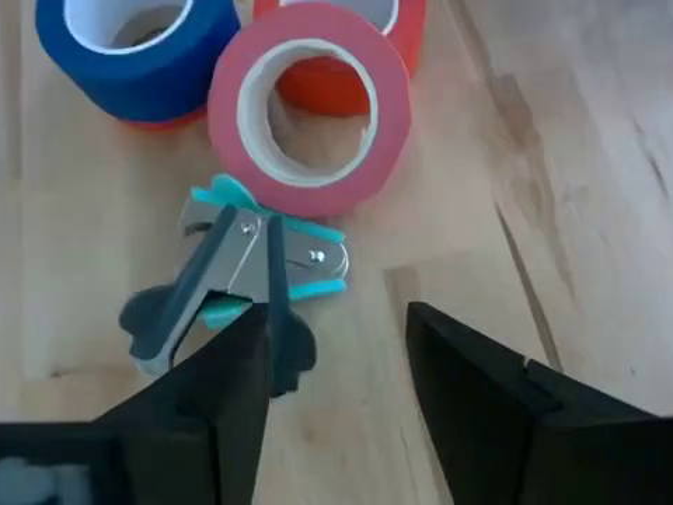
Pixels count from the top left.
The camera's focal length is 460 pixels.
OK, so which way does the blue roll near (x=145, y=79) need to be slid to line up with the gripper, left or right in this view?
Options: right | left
right
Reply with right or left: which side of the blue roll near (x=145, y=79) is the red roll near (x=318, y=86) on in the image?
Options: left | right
right
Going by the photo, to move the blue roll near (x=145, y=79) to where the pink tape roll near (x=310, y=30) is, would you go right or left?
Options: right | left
right
